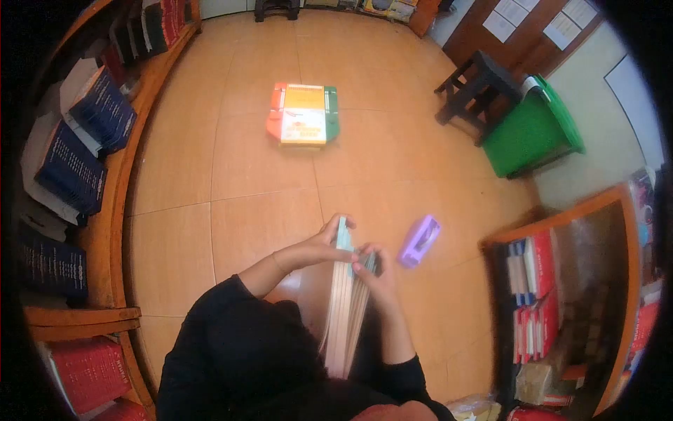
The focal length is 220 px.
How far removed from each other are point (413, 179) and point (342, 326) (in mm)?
746

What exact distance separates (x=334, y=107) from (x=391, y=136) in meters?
0.298

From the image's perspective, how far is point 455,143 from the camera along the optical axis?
3.371 feet

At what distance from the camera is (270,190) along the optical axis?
729mm

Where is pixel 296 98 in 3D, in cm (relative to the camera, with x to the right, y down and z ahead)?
(-18.8, -50.9, 80.3)

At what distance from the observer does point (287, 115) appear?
30.61 inches

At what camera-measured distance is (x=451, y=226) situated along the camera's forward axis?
865 mm

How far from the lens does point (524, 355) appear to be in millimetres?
537

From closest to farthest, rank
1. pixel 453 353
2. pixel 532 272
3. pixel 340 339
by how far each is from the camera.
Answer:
pixel 340 339
pixel 532 272
pixel 453 353

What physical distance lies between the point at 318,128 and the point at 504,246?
0.936m

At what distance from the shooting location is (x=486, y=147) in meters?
1.014

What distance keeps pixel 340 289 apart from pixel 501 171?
122.5 centimetres

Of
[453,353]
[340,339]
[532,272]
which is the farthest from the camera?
[453,353]

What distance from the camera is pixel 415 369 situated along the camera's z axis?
35.3cm

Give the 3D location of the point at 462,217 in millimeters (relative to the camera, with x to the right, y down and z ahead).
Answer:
(571, -1, 892)

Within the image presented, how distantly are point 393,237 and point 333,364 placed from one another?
0.568 meters

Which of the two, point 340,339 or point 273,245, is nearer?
point 340,339

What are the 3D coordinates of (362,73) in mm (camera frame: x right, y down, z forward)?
(123, -828, 1033)

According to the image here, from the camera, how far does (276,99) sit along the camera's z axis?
0.797 metres

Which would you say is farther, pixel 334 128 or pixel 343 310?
pixel 334 128

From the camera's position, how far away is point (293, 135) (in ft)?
2.523

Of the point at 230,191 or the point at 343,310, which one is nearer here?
the point at 343,310

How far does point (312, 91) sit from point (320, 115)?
0.155 meters
